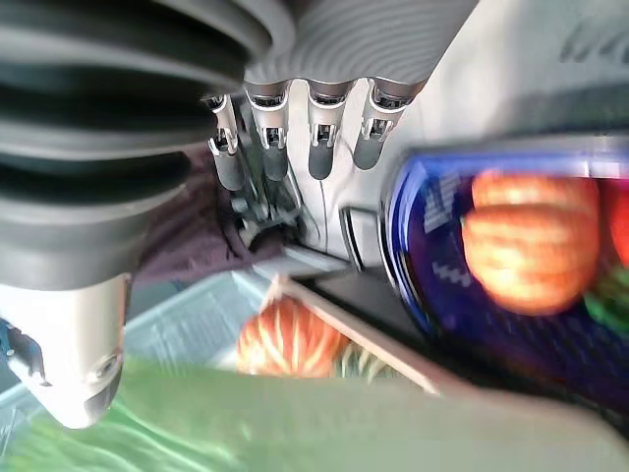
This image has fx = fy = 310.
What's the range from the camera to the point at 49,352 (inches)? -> About 2.6 inches.
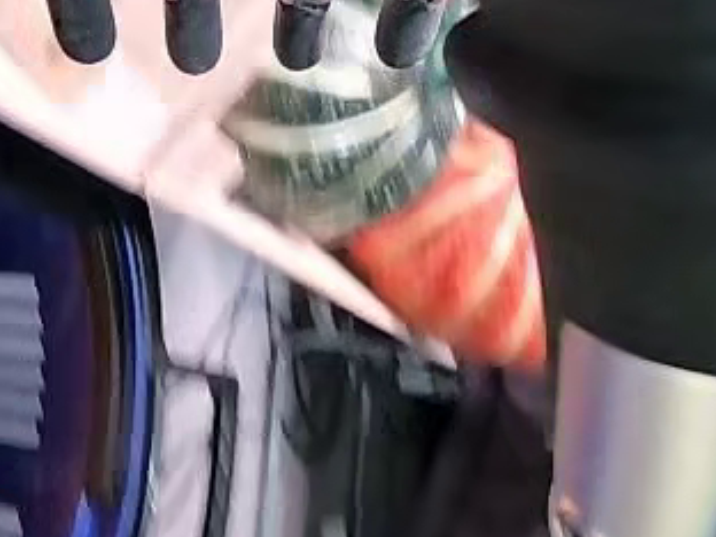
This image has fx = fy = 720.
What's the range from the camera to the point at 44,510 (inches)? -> About 14.4 inches.
